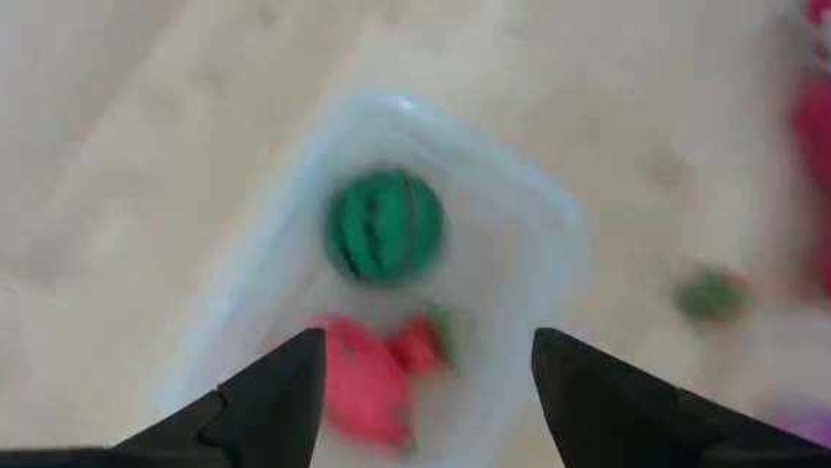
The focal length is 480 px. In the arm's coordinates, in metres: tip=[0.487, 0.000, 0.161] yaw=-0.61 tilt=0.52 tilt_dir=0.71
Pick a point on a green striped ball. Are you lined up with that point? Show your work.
Green striped ball: at (385, 226)
Spot straight below the gripper: (378, 348)
Error right in the image ~ 0.001 m
Error up in the image ~ 0.053 m
Image right, in the arm's axes = (cos(yaw), sin(yaw)) = (cos(-0.61), sin(-0.61)) = (0.820, -0.573)
Image up, in the arm's axes = (-sin(yaw), cos(yaw)) = (0.573, 0.820)
Move = error right * image right + error up * image up = 0.001 * (0.820, -0.573) + 0.053 * (0.573, 0.820) = (0.031, 0.043) m
New position = tip + move = (0.487, 0.000) + (0.031, 0.043) = (0.518, 0.043) m
Length of the move = sqrt(0.031**2 + 0.043**2) = 0.053 m
Lined up (within 0.02 m)? 0.053 >= 0.02, so no
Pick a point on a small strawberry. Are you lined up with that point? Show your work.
Small strawberry: at (421, 343)
Spot straight below the gripper: (378, 348)
Error right in the image ~ 0.023 m
Error up in the image ~ 0.002 m
Image right, in the arm's axes = (cos(yaw), sin(yaw)) = (cos(-0.61), sin(-0.61)) = (0.820, -0.573)
Image up, in the arm's axes = (-sin(yaw), cos(yaw)) = (0.573, 0.820)
Move = error right * image right + error up * image up = 0.023 * (0.820, -0.573) + 0.002 * (0.573, 0.820) = (0.020, -0.012) m
New position = tip + move = (0.487, 0.000) + (0.020, -0.012) = (0.507, -0.012) m
Length of the move = sqrt(0.020**2 + (-0.012)**2) = 0.023 m
Lined up (within 0.02 m)? 0.023 >= 0.02, so no
